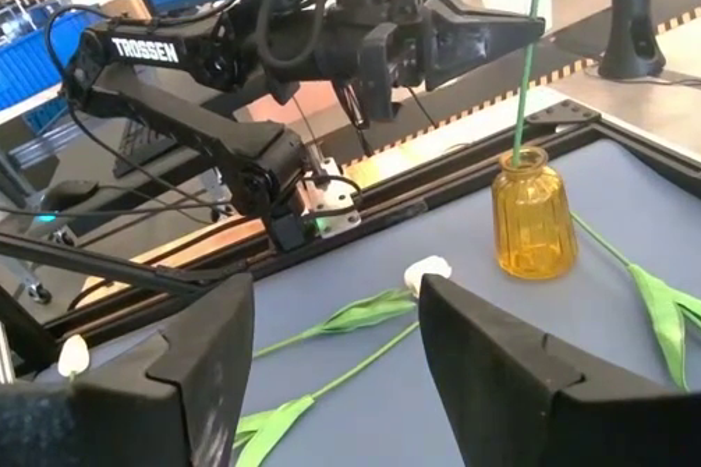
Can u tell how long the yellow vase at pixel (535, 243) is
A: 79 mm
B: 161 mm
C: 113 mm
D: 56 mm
C

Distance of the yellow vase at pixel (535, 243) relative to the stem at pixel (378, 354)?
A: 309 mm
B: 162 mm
B

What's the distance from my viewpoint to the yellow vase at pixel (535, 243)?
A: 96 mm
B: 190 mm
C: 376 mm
C

